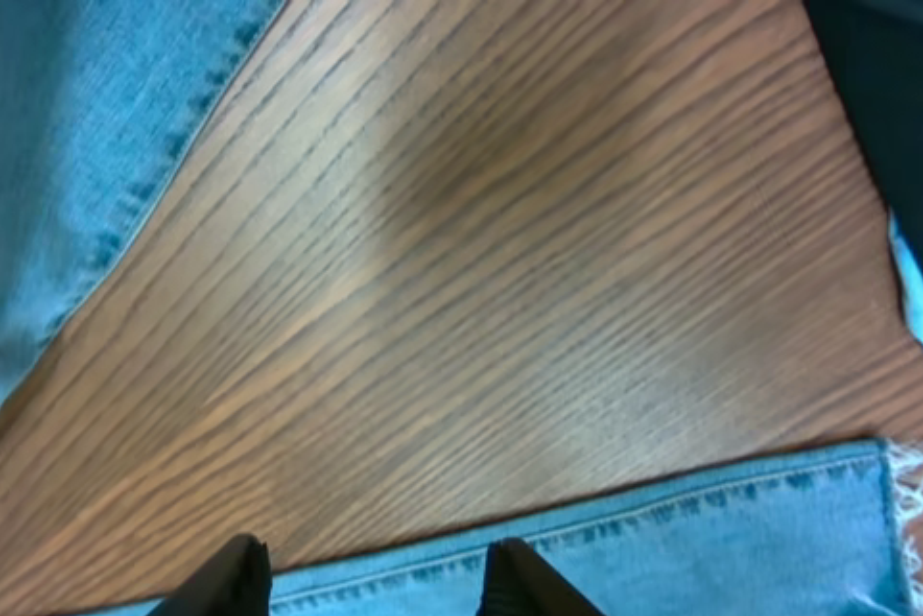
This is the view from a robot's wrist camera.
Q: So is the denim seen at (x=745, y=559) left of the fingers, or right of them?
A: Right.
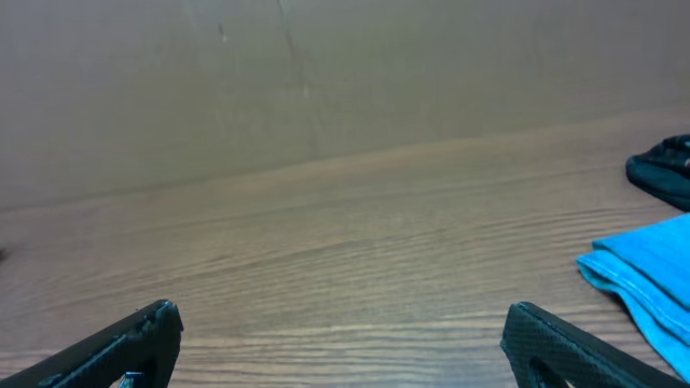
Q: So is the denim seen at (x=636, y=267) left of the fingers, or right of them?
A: Right.
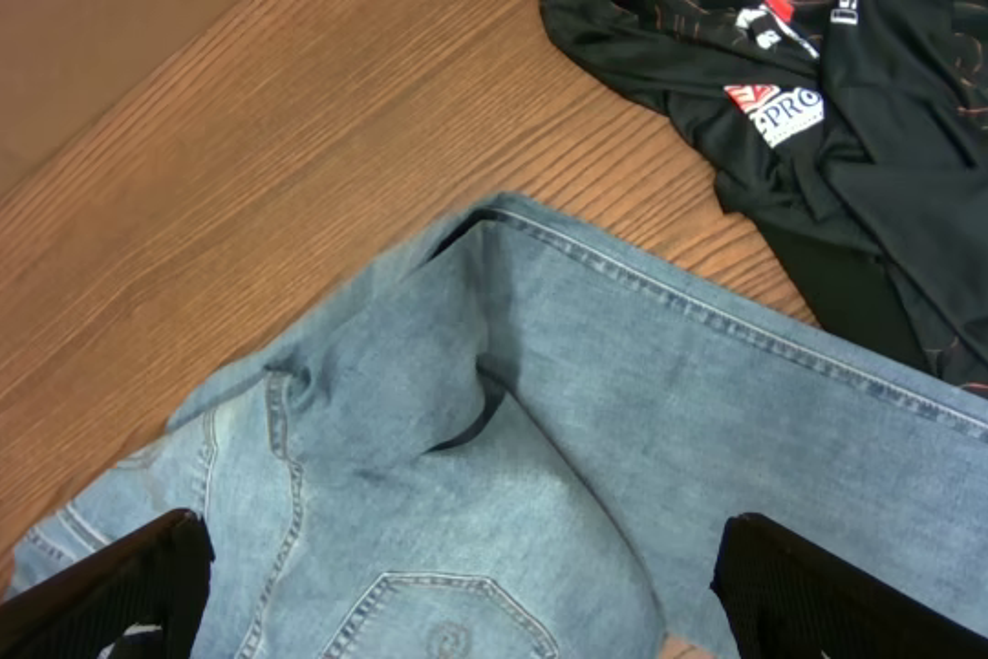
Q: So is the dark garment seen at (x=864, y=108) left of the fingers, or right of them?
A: Right.
